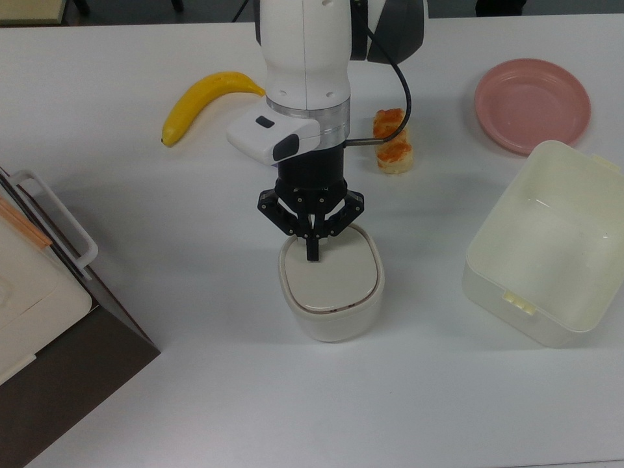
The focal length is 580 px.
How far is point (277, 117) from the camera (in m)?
0.581
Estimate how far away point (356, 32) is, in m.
0.614
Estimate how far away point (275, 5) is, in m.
0.521
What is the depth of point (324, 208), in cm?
68.1
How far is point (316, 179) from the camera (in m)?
0.635
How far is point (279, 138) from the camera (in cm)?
56.5
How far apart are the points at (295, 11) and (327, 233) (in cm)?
28.4
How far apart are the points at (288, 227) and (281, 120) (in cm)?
16.5
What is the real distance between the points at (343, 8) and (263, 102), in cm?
13.2
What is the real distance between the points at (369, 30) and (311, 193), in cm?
19.3
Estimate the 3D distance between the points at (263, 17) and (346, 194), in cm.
21.9
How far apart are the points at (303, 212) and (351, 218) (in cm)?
5.7
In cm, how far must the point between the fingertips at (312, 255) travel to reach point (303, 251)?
1.7
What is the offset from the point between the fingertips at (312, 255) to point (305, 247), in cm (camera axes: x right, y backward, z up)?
-0.7, 1.9, 1.1
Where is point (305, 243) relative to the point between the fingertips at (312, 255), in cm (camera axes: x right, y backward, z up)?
-0.5, 2.3, 1.6
